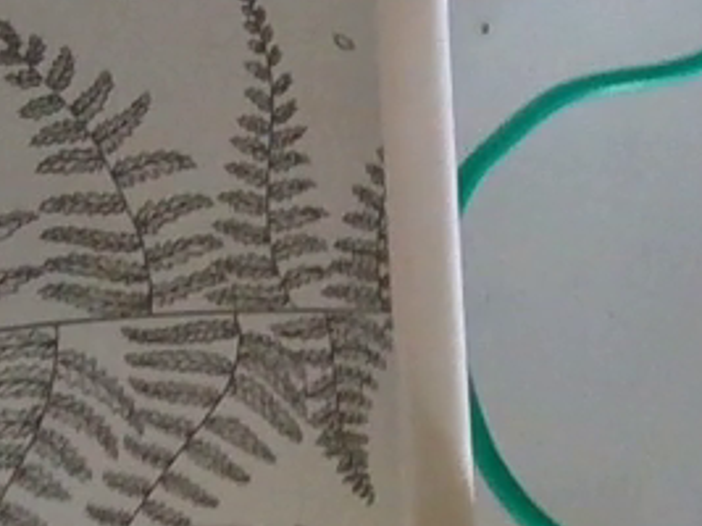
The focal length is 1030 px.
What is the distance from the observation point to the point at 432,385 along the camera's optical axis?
8.9 cm

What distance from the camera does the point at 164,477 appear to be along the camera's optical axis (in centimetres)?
15.0

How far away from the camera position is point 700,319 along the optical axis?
0.514 ft

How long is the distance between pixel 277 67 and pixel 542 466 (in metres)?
0.072

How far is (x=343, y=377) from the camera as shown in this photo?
15.3cm

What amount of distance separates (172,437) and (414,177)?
7.6 cm

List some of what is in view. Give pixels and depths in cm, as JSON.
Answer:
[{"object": "white bin", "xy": [432, 172], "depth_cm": 8.9}]

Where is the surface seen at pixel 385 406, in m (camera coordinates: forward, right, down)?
(0.153, 0.005, 0.021)

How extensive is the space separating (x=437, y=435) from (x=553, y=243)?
7.2 cm

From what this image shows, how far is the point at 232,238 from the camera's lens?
151mm

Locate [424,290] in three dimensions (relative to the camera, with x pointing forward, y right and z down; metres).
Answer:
(0.089, 0.007, 0.002)

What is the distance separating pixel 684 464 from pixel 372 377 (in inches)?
2.02

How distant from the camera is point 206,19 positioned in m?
0.151

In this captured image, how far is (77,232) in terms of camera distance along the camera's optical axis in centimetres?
14.9

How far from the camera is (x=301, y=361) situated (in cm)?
15.2
